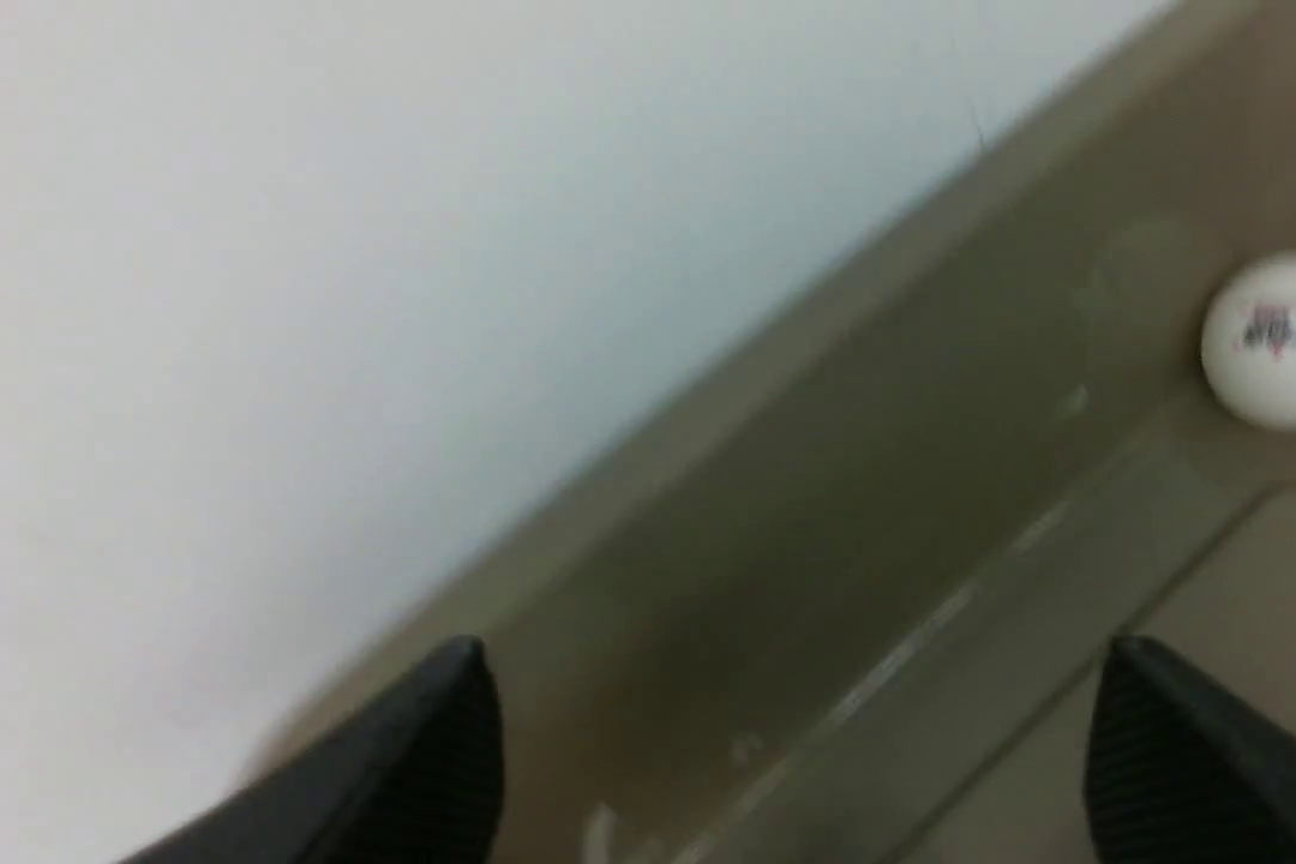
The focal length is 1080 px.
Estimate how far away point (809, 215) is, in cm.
21.4
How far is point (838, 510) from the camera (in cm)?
23.2
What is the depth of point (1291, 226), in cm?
28.3
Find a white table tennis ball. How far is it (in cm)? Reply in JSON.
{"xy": [1291, 325], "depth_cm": 26.9}
